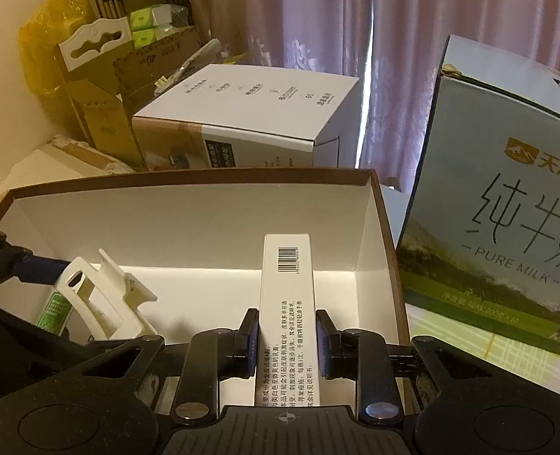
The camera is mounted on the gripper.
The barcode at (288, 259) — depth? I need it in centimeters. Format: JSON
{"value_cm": 15.3}
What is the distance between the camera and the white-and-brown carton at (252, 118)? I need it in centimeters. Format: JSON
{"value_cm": 23.8}
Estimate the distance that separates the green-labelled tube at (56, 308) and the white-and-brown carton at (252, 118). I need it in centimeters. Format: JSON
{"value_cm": 22.5}
